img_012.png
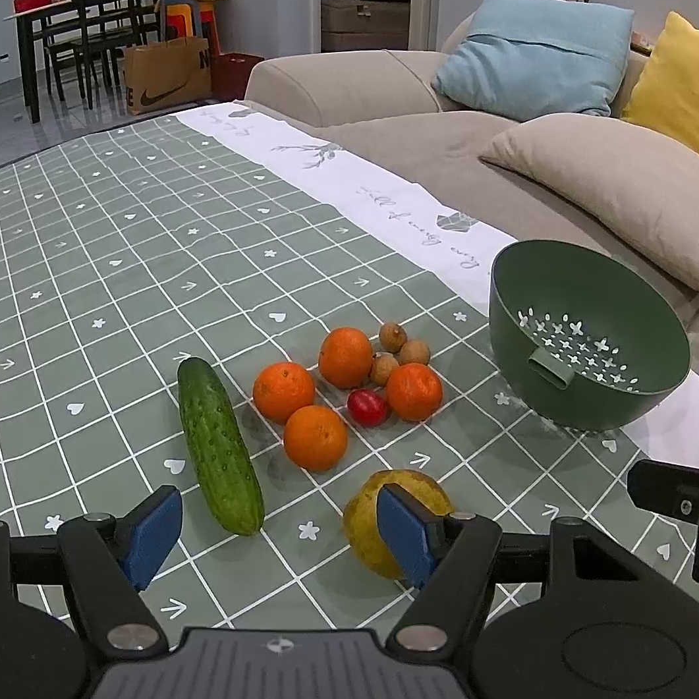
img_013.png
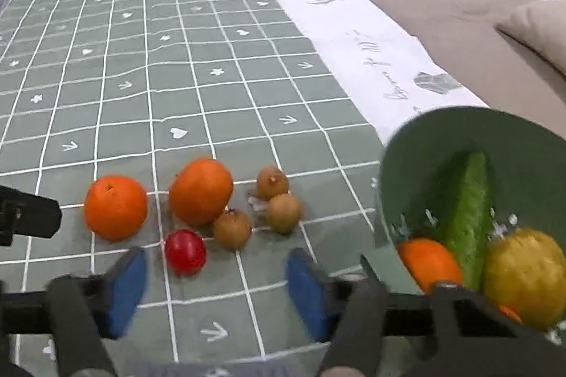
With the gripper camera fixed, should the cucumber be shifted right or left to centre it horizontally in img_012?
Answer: Right
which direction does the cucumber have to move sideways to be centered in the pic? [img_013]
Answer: Left
